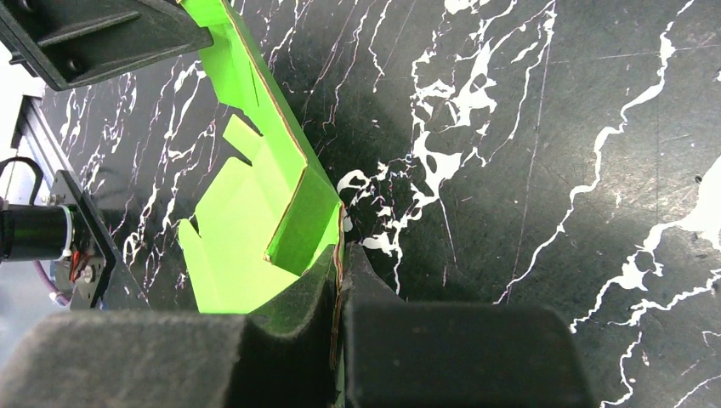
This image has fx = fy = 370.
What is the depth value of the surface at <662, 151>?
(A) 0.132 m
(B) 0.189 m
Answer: A
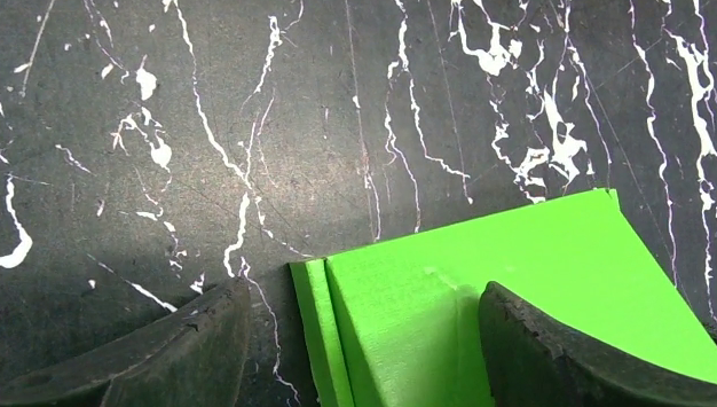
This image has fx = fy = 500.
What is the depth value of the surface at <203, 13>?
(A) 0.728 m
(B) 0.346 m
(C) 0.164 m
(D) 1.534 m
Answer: C
